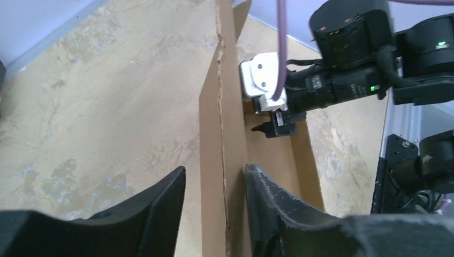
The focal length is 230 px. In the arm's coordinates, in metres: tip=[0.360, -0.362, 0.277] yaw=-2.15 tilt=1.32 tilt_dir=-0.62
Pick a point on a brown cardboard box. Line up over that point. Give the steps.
Brown cardboard box: pixel (234, 146)
Where the gripper would land: (218, 168)
Offset right in the image ~ 0.010 m
Offset up in the image ~ 0.014 m
Image right, in the arm's axes = (cos(yaw), sin(yaw)) = (cos(-2.15), sin(-2.15)) = (-0.547, -0.837)
Image up, in the arm's axes = (-sin(yaw), cos(yaw)) = (0.837, -0.547)
Move = offset right * image right + offset up * image up = 0.010 * (-0.547, -0.837) + 0.014 * (0.837, -0.547) = (0.006, -0.016) m
Goal = tip + move = (0.360, -0.362) + (0.006, -0.016) = (0.366, -0.378) m
Length of the move = sqrt(0.006**2 + (-0.016)**2) = 0.017 m
Lined up before the move (within 0.02 m)? 0.017 < 0.02, so yes
